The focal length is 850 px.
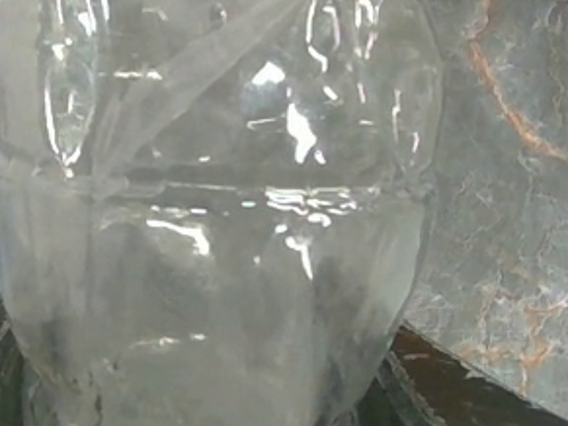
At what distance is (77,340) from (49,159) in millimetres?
20

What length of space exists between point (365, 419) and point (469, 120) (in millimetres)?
314

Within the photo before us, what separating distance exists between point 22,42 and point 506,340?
0.959 ft

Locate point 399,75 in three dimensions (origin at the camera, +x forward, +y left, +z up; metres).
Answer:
(0.092, -0.012, 0.015)

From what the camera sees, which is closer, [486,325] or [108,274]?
[108,274]

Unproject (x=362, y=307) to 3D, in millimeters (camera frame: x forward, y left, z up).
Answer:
(94, -8, -10)

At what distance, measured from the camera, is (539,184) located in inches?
15.20

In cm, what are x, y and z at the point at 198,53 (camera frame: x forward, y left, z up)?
(8.3, 0.9, 1.6)

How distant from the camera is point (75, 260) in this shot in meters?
0.087

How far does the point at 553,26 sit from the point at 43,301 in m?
0.397

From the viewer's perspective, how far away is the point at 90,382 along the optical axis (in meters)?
0.092

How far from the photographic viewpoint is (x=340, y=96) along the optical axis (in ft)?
0.285

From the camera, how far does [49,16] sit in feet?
0.281

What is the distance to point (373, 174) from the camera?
90 millimetres

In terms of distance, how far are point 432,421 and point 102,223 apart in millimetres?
38

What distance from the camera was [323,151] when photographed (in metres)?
0.087

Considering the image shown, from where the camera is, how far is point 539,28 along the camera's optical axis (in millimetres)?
435

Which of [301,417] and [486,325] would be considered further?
[486,325]

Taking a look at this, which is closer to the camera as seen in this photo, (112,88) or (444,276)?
(112,88)

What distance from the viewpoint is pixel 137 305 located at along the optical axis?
0.286 ft

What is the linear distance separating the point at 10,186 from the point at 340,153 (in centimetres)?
3.5
